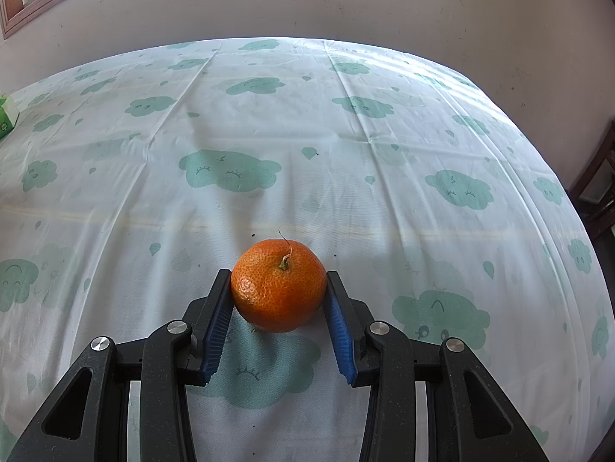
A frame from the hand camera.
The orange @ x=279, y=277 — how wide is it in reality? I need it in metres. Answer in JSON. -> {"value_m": 0.039}
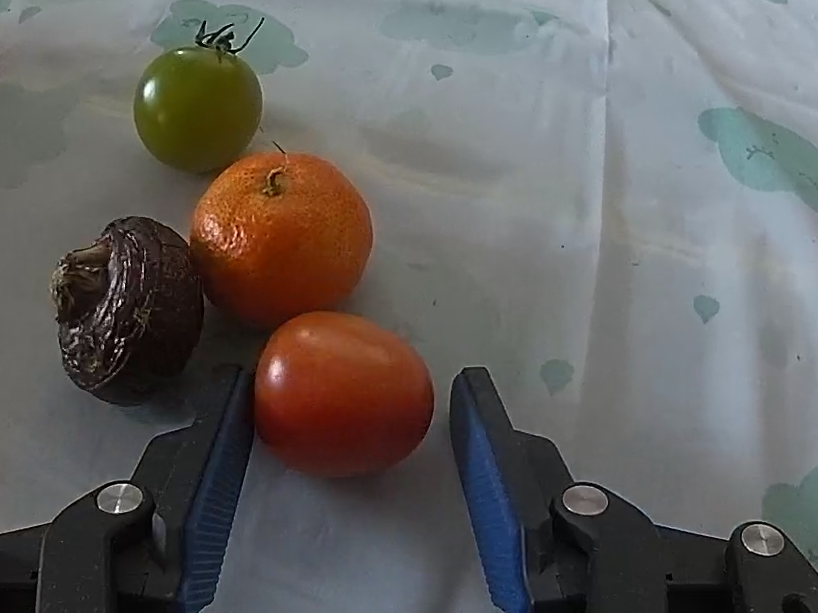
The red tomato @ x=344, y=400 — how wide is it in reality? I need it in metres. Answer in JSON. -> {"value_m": 0.032}
